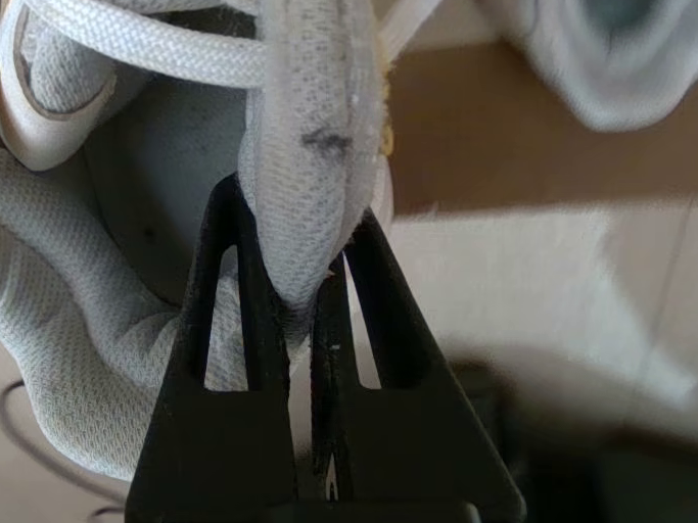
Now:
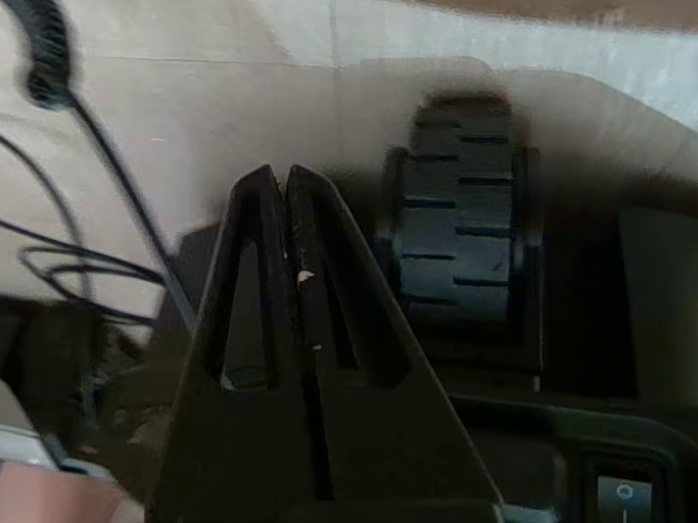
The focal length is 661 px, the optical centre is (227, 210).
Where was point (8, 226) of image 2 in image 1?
[91, 488]
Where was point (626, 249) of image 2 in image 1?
[596, 479]
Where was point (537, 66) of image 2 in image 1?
[505, 341]
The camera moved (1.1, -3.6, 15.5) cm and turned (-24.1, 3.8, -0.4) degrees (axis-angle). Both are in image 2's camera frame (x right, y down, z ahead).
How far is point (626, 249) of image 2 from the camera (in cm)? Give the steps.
Match in image 1: (596, 479)
Lens distortion: small
With the camera's turn undone = (596, 479) rotated by (24.1, -3.8, 0.4) degrees = (515, 186)
Disparity in x = 515 - 626 = -111 px
Pixels from centre = 515 - 227 = 288 px
Depth = (focal length × move right - pixels from centre × move ahead) / disparity = (661 × 1.1 - 288 × 15.5) / (-111) = (727.1 - 4464) / (-111) = -3736.9 / (-111) = 33.7 cm
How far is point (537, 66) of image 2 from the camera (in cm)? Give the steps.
Match in image 1: (505, 341)
Lens distortion: small
With the camera's turn undone = (505, 341) rotated by (24.1, -3.8, 0.4) degrees = (456, 61)
Disparity in x = 456 - 537 = -81 px
Pixels from centre = 456 - 227 = 229 px
Depth = (focal length × move right - pixels from centre × move ahead) / disparity = (661 × 1.1 - 229 × 15.5) / (-81) = (727.1 - 3549.5) / (-81) = -2822.4 / (-81) = 34.8 cm
